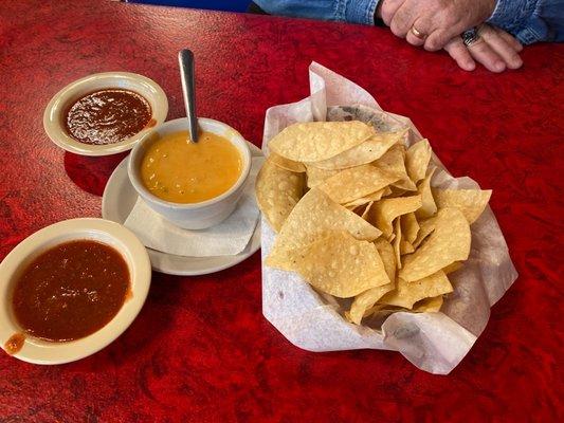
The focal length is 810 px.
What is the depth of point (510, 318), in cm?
72.1
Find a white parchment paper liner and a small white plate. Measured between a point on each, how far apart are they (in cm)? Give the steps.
White parchment paper liner: pixel (399, 327), depth ≈ 64.7 cm
Small white plate: pixel (159, 259), depth ≈ 72.1 cm
Offset in the image plane ≈ 21.0 cm
Depth offset = 72.1 - 64.7 = 7.4 cm
Total distance = sqrt(offset in the image plane^2 + depth offset^2) = sqrt(21.0^2 + 7.4^2) = 22.3 cm
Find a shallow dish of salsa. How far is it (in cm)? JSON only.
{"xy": [105, 113], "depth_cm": 83.3}
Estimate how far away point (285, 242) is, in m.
0.67
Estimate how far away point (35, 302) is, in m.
0.67
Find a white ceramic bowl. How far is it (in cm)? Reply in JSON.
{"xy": [192, 209], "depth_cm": 69.9}
